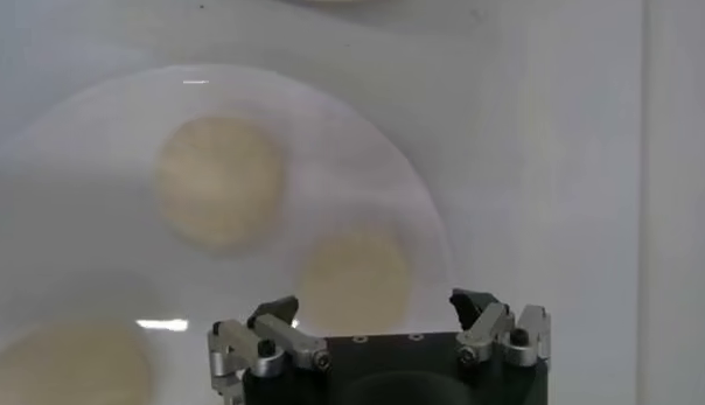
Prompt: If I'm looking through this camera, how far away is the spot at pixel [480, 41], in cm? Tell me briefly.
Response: Maybe 35.7cm.

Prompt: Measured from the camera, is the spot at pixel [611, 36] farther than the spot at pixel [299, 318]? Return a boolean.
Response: true

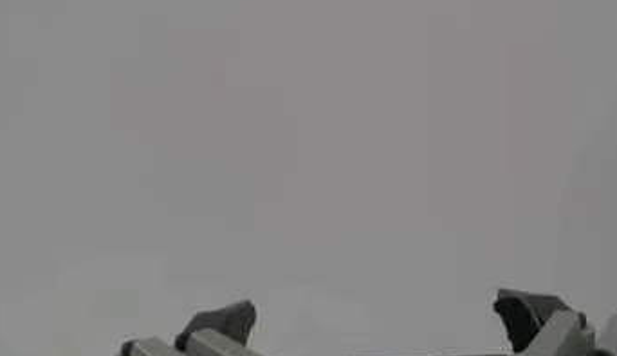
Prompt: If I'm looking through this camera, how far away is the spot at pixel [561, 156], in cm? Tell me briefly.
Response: Maybe 55.1cm.

